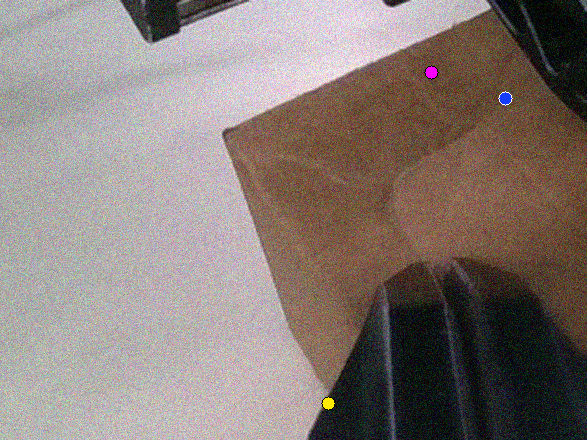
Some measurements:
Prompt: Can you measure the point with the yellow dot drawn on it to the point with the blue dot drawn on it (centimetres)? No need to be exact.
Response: 7

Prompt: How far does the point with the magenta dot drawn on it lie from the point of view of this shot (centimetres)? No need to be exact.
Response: 12

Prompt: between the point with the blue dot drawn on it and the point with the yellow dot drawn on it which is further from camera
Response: point with the blue dot drawn on it

